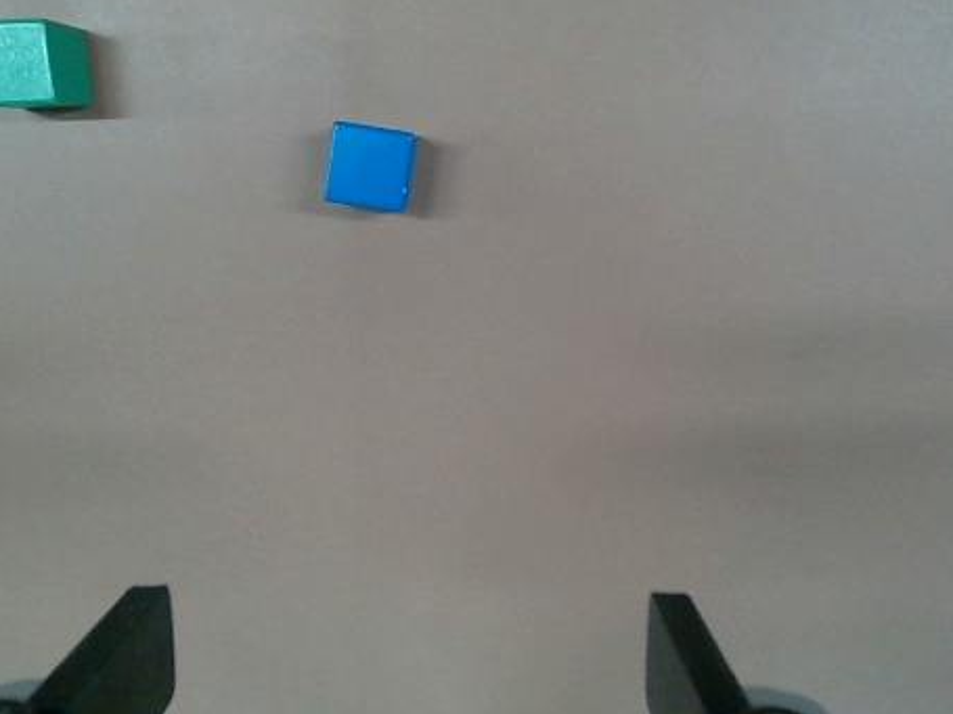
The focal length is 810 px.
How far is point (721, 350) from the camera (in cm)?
56.8
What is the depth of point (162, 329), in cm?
56.8
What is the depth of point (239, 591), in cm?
60.8
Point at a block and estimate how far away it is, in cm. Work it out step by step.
Pixel: (28, 61)
Edge pixels: (29, 19), (29, 107)
Apparent span = 107 - 19 = 88 px
Actual span ~ 5.2 cm
Depth = focal length * actual span / apparent span = 810 * 5.2 / 88 = 47.9 cm
